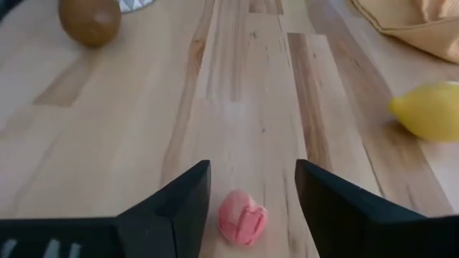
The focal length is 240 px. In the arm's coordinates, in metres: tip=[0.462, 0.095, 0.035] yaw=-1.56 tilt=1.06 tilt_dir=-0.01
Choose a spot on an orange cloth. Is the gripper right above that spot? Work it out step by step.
Orange cloth: pixel (419, 21)
Spot straight below the gripper: (252, 191)
Offset right in the picture ≈ 0.186 m
Offset up in the picture ≈ 0.194 m
Picture right, in the arm's axes = (cos(yaw), sin(yaw)) = (cos(-1.56), sin(-1.56)) = (0.011, -1.000)
Picture up, in the arm's axes = (-sin(yaw), cos(yaw)) = (1.000, 0.011)
Move = offset right · picture right + offset up · picture up = 0.186 · (0.011, -1.000) + 0.194 · (1.000, 0.011) = (0.196, -0.184) m
Goal = tip + move = (0.462, 0.095) + (0.196, -0.184) = (0.658, -0.089) m
Length of the move = √(0.196² + (-0.184)²) = 0.269 m
Lined up (within 0.02 m)? 0.269 ≥ 0.02, so no
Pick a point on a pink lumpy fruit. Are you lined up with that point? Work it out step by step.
Pink lumpy fruit: pixel (242, 215)
Spot straight below the gripper: (252, 191)
Offset right in the picture ≈ -0.006 m
Offset up in the picture ≈ -0.013 m
Picture right, in the arm's axes = (cos(yaw), sin(yaw)) = (cos(-1.56), sin(-1.56)) = (0.011, -1.000)
Picture up, in the arm's axes = (-sin(yaw), cos(yaw)) = (1.000, 0.011)
Move = offset right · picture right + offset up · picture up = -0.006 · (0.011, -1.000) + (-0.013) · (1.000, 0.011) = (-0.013, 0.006) m
Goal = tip + move = (0.462, 0.095) + (-0.013, 0.006) = (0.449, 0.101) m
Length of the move = √((-0.013)² + 0.006²) = 0.014 m
Lined up (within 0.02 m)? 0.014 < 0.02, so yes
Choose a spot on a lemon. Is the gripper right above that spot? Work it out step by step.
Lemon: pixel (424, 110)
Spot straight below the gripper: (252, 191)
Offset right in the picture ≈ 0.123 m
Offset up in the picture ≈ 0.061 m
Picture right, in the arm's axes = (cos(yaw), sin(yaw)) = (cos(-1.56), sin(-1.56)) = (0.011, -1.000)
Picture up, in the arm's axes = (-sin(yaw), cos(yaw)) = (1.000, 0.011)
Move = offset right · picture right + offset up · picture up = 0.123 · (0.011, -1.000) + 0.061 · (1.000, 0.011) = (0.062, -0.122) m
Goal = tip + move = (0.462, 0.095) + (0.062, -0.122) = (0.524, -0.027) m
Length of the move = √(0.062² + (-0.122)²) = 0.137 m
Lined up (within 0.02 m)? 0.137 ≥ 0.02, so no
